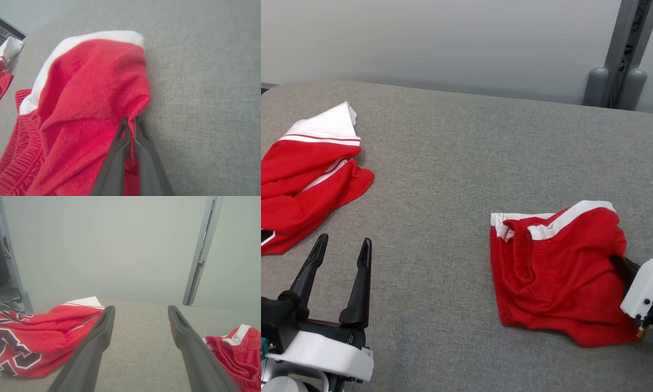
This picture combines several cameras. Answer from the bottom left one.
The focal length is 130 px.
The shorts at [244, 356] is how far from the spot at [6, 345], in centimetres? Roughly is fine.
Approximately 38cm.
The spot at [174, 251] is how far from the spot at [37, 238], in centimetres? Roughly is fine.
Approximately 68cm.
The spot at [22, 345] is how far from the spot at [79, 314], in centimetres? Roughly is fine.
Approximately 11cm.
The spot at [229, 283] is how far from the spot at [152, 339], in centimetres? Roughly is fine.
Approximately 66cm.
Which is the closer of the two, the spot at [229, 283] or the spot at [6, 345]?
The closer one is the spot at [6, 345].
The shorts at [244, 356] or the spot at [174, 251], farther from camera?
The more distant is the spot at [174, 251].
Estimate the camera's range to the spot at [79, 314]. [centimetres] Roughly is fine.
Approximately 30cm.
